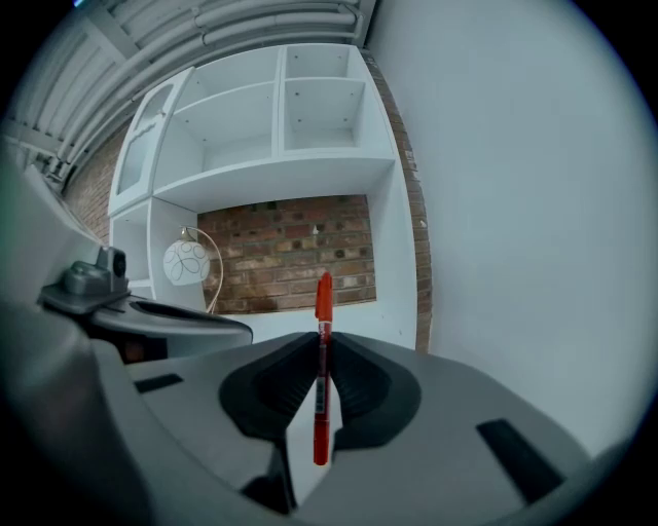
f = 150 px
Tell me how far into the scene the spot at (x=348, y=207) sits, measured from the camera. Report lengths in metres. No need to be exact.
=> Looks like 0.64 metres.
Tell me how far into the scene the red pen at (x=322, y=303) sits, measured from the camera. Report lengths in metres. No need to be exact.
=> Looks like 0.12 metres.
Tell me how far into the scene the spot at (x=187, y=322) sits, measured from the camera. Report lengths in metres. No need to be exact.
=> Looks like 0.07 metres.
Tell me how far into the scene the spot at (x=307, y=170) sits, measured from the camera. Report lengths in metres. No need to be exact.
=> Looks like 0.37 metres.
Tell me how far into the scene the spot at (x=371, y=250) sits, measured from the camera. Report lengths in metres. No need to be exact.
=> Looks like 0.65 metres.
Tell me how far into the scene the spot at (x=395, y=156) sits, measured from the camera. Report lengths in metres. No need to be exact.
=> Looks like 0.34 metres.
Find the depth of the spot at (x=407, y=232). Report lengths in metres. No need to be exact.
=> Somewhere near 0.35 metres.
